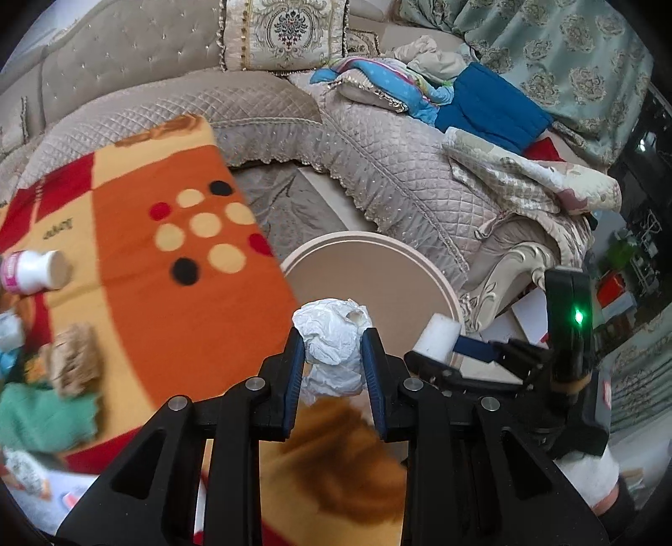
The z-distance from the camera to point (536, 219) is 41.6 cm.
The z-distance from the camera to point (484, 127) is 75.4 cm.
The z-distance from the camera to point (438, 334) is 20.1 cm.
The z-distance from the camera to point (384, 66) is 72.8 cm.
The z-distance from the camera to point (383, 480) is 14.5 cm.
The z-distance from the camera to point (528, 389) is 12.3 cm.
